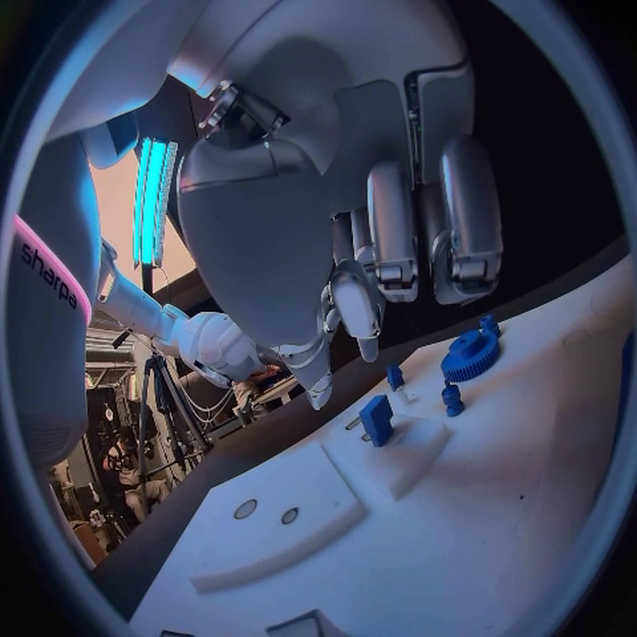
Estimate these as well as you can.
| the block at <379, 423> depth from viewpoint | 0.11 m |
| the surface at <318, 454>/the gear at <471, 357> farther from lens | the surface at <318, 454> |
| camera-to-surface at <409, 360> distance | 0.28 m |
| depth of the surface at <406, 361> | 0.29 m |
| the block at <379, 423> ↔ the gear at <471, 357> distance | 0.10 m |
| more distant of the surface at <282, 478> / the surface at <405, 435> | the surface at <282, 478> |
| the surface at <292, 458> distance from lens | 0.17 m |
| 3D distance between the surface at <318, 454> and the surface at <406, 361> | 0.20 m |
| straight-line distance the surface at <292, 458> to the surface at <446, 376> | 0.17 m |
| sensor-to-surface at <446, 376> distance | 0.14 m |
